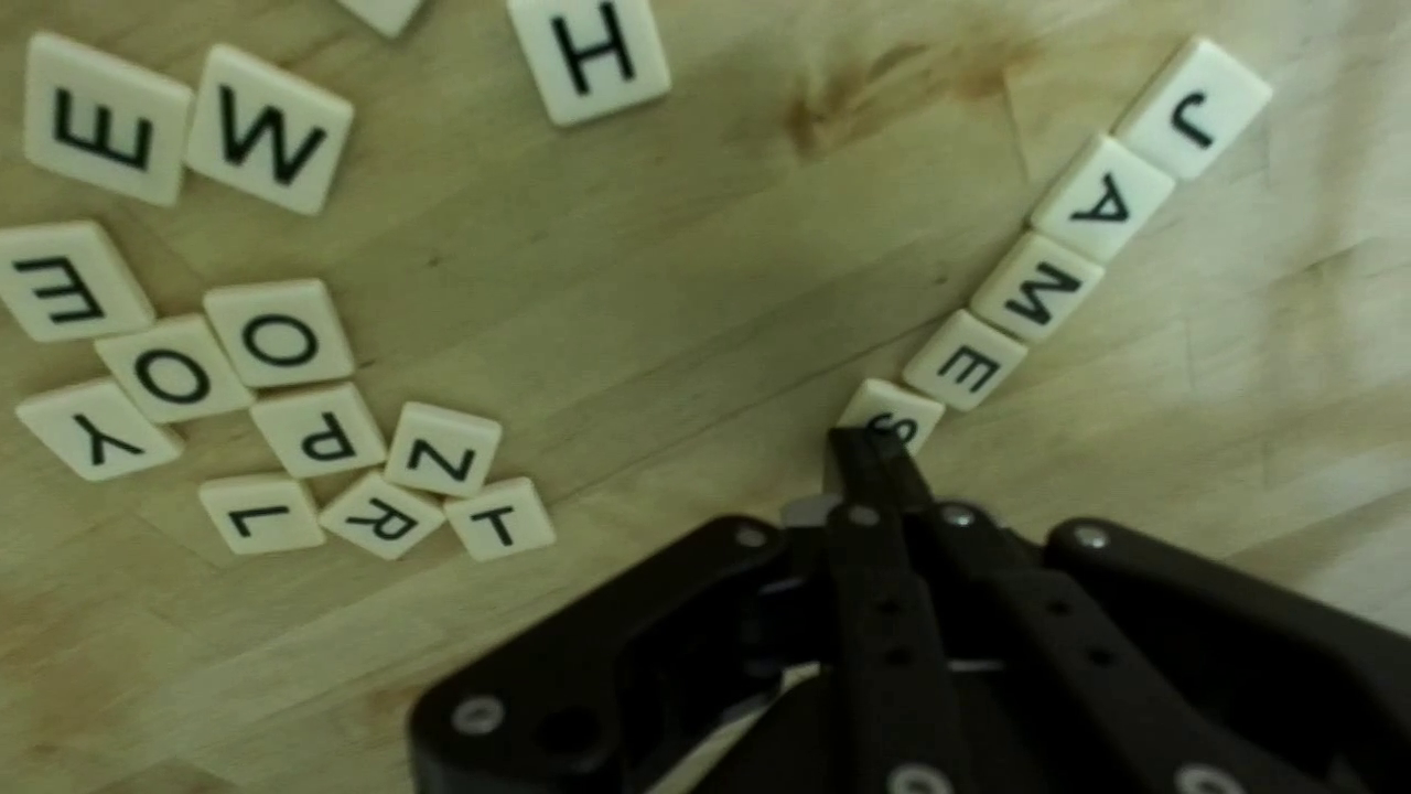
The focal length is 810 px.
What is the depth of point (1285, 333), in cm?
17.2
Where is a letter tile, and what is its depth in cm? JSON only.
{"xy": [315, 422], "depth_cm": 14.7}
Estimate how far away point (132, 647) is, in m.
0.186
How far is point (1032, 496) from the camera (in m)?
0.195
